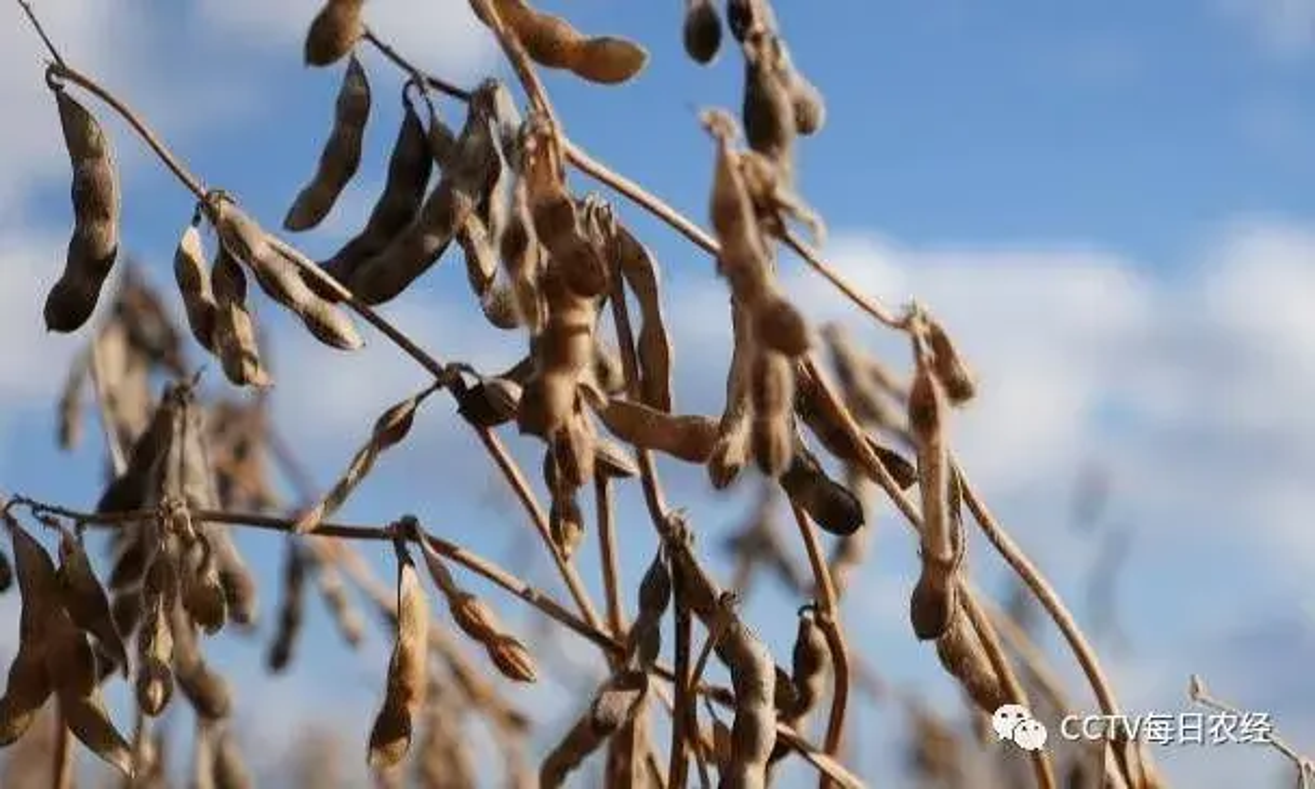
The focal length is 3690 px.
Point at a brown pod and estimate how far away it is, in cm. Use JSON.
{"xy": [85, 219], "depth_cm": 71.5}
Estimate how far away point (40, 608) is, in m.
0.719
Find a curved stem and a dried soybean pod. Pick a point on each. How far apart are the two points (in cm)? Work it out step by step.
Curved stem: at (414, 70), depth ≈ 70.4 cm
Dried soybean pod: at (933, 502), depth ≈ 64.8 cm
Offset in the image plane ≈ 12.5 cm
Depth offset = 70.4 − 64.8 = 5.6 cm
Distance = √(offset in the image plane² + depth offset²) = √(12.5² + 5.6²) = 13.7 cm
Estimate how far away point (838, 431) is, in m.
0.676
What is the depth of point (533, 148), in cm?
64.0
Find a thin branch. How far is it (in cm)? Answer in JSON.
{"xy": [608, 554], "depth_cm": 73.8}
